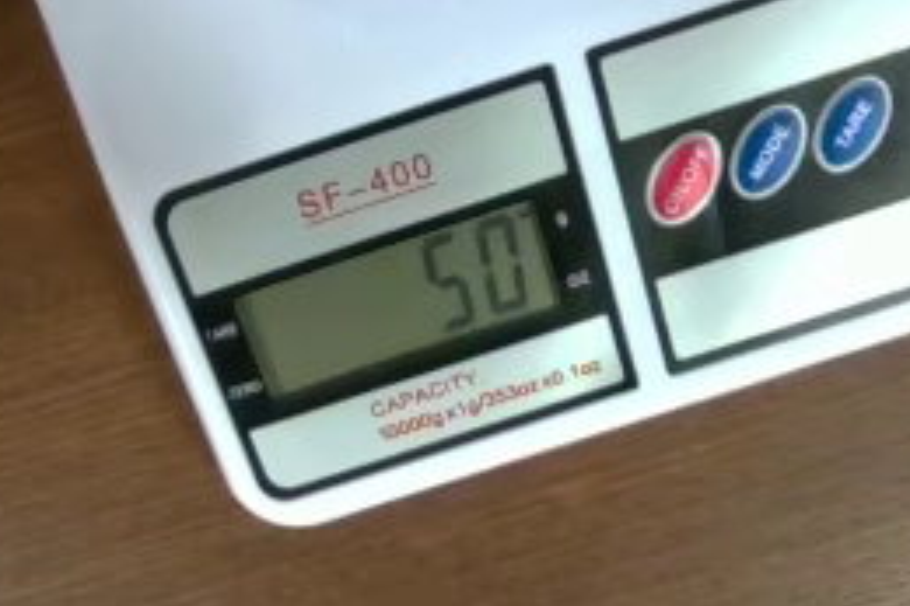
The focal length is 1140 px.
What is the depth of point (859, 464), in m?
0.22
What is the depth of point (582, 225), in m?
0.19
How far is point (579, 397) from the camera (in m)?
0.20
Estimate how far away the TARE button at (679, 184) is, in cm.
18.6
